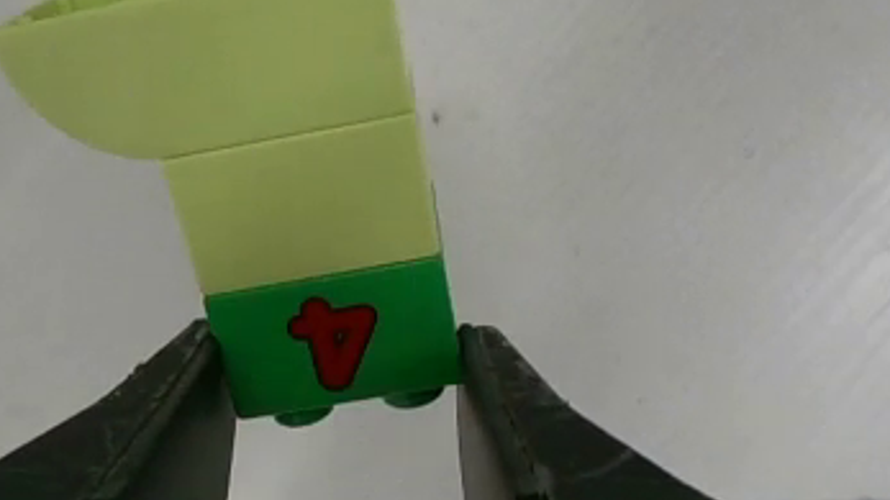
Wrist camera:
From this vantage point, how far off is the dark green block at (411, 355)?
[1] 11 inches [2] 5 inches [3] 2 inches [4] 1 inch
[2]

